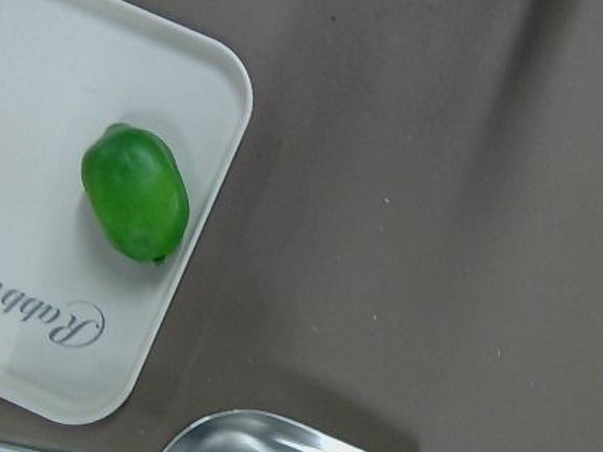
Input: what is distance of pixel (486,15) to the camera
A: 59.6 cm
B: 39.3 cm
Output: B
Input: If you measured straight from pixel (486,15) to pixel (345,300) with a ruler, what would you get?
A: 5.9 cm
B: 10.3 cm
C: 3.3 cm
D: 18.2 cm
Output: D
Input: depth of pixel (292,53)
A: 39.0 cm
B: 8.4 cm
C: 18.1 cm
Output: A
